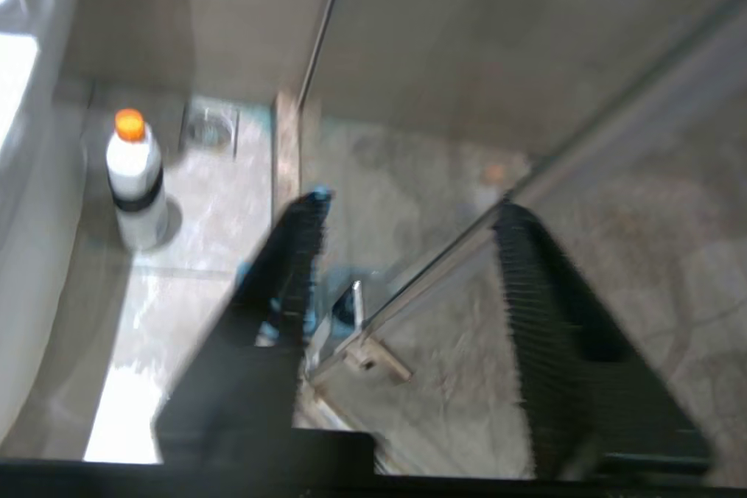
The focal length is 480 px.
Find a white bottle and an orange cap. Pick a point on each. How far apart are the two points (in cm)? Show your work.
White bottle: pixel (134, 156), depth ≈ 50.6 cm
Orange cap: pixel (130, 124), depth ≈ 49.3 cm
Offset in the image plane ≈ 3.1 cm
Depth offset = 50.6 - 49.3 = 1.3 cm
Straight-line distance = √(offset in the image plane² + depth offset²) = √(3.1² + 1.3²) = 3.4 cm
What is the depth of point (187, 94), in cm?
82.3
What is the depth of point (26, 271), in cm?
52.7
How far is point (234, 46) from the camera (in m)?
0.771
